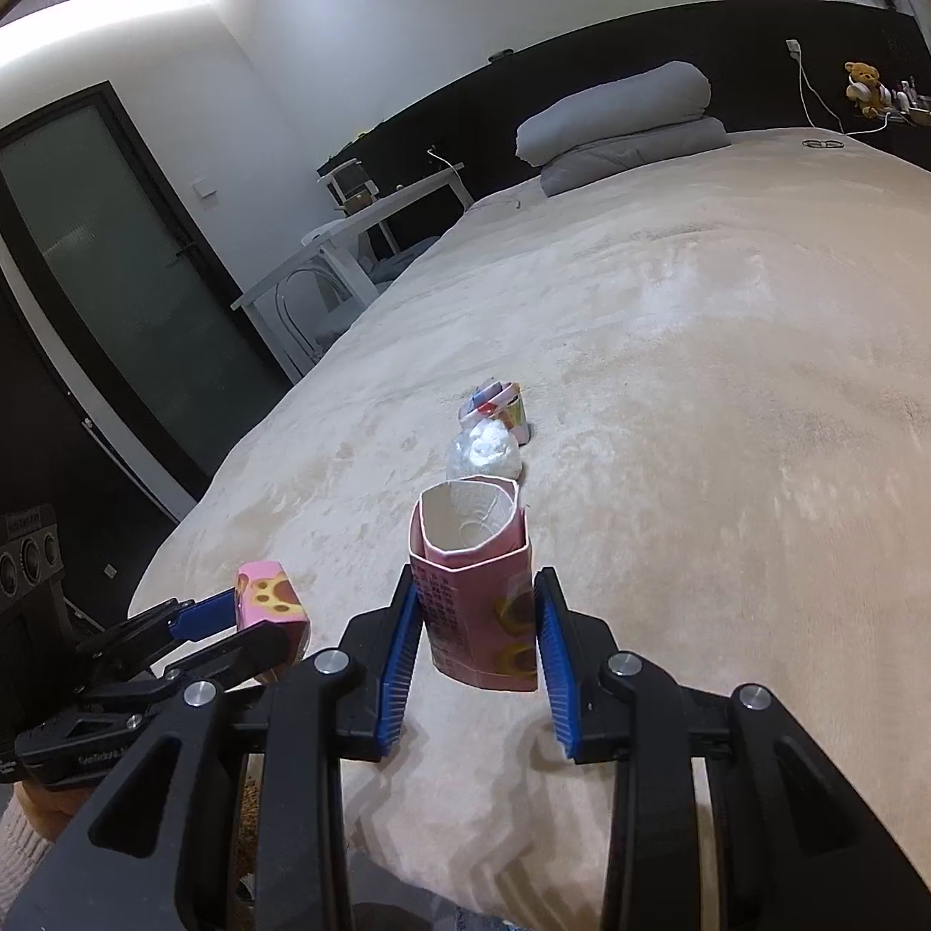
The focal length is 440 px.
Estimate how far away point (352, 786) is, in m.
0.209
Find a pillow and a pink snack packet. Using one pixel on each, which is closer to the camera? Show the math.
Pillow: at (601, 108), depth: about 94.9 cm
Pink snack packet: at (470, 551), depth: about 9.6 cm
Depths: 9.6 < 94.9
Closer to the camera: pink snack packet
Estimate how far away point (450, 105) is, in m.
1.389
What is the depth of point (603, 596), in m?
0.212
